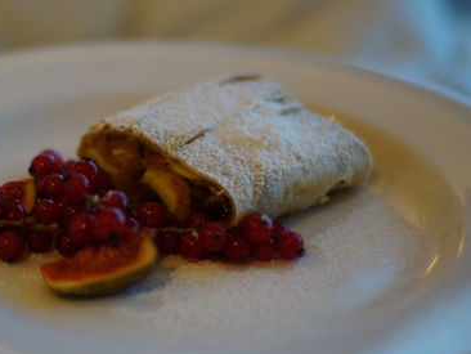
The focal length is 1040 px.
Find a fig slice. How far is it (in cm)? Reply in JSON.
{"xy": [102, 268], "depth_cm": 33.3}
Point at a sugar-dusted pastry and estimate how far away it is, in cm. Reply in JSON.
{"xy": [228, 149], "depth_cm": 37.5}
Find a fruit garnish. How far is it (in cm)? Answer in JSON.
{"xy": [98, 227], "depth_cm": 33.1}
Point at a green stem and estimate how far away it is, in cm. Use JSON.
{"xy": [16, 223], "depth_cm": 35.3}
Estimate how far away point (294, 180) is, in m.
0.377
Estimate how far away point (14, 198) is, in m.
0.374
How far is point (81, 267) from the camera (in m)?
0.335
